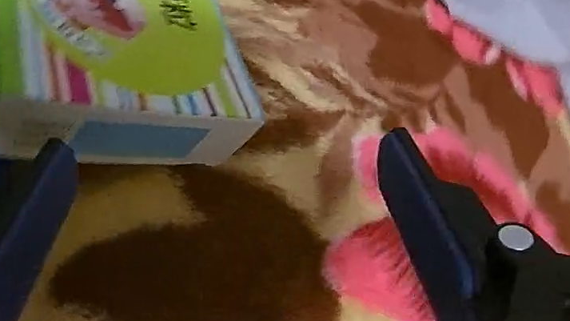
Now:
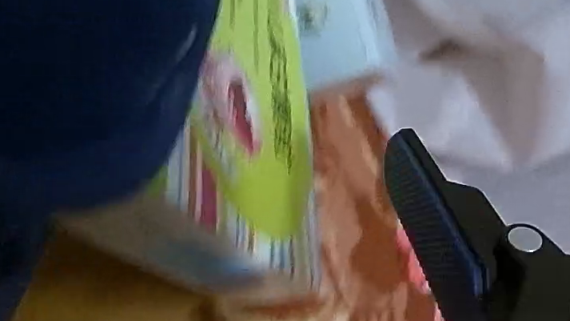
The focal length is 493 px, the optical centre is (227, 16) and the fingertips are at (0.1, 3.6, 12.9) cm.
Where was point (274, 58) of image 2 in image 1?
out of view
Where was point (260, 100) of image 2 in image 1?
out of view
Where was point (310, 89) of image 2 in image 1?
out of view
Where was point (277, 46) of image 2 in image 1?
out of view
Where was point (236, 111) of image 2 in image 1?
[103, 8]
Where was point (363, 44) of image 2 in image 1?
out of view
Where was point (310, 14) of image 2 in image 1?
out of view
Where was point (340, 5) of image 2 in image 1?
out of view
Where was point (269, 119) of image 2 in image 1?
out of view
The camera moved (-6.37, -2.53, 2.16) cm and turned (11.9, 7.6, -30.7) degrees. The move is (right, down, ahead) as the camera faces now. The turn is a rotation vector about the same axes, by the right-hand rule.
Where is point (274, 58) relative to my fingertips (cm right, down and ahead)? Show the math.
Same point in image 1: out of view, so can't triangulate
Depth by eye ≈ 15.9 cm
Right of the camera = (x - centre x) · depth / focal length = (274 - 227) · 15.9 / 493 = 1.5 cm
Down from the camera = (y - centre y) · depth / focal length = (58 - 16) · 15.9 / 493 = 1.4 cm
From the fingertips = (right, down, depth) - fingertips = (1.5, 1.4, 15.9) - (0.1, 3.6, 12.9) = (1.4, -2.2, 3.0) cm
Between the fingers? no
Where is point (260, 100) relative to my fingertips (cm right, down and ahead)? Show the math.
Same point in image 1: out of view, so can't triangulate
Depth by eye ≈ 13.9 cm
Right of the camera = (x - centre x) · depth / focal length = (260 - 227) · 13.9 / 493 = 0.9 cm
Down from the camera = (y - centre y) · depth / focal length = (100 - 16) · 13.9 / 493 = 2.4 cm
From the fingertips = (right, down, depth) - fingertips = (0.9, 2.4, 13.9) - (0.1, 3.6, 12.9) = (0.8, -1.2, 1.0) cm
Between the fingers? maybe
